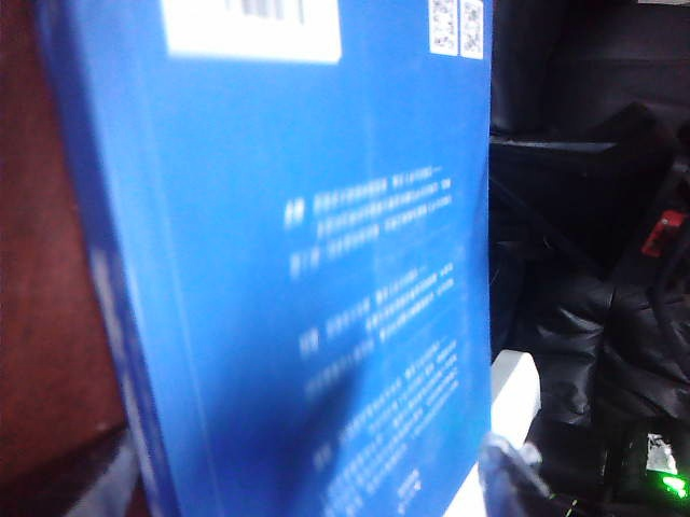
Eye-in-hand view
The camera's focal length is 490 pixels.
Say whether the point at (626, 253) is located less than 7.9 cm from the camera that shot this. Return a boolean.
false
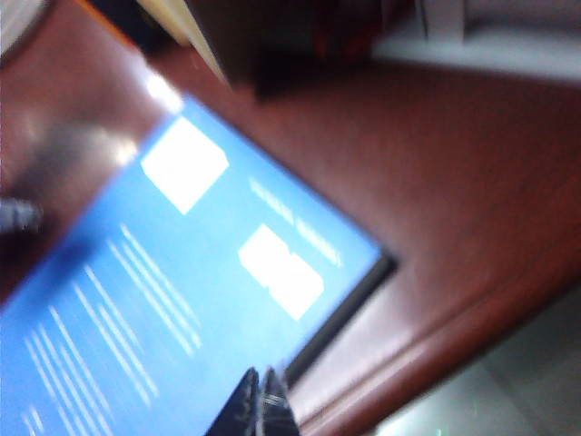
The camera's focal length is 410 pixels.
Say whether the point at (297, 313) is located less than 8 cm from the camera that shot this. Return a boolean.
false
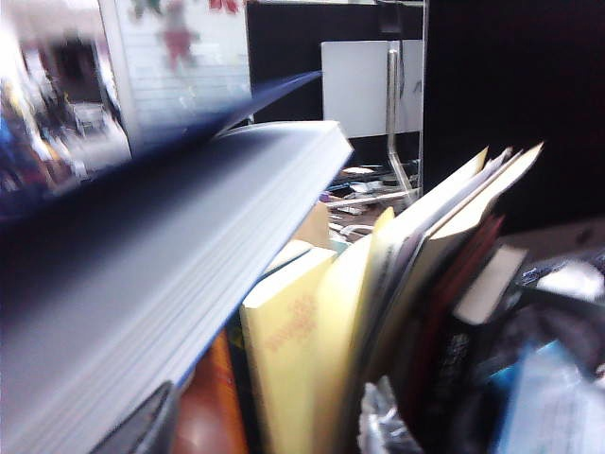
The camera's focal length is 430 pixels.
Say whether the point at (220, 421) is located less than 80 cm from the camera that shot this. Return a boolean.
true
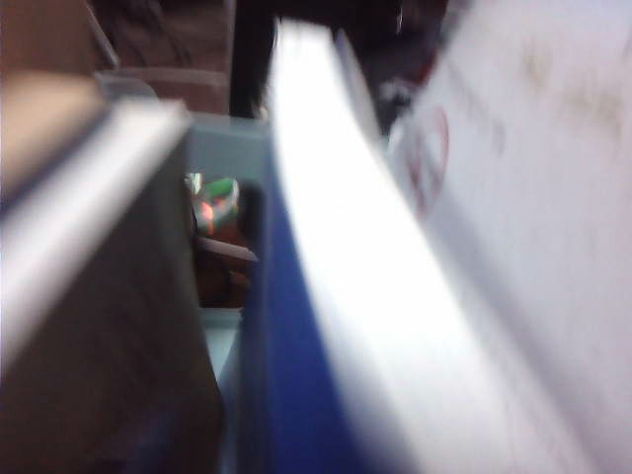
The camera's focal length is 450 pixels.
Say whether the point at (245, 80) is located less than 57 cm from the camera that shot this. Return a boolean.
true
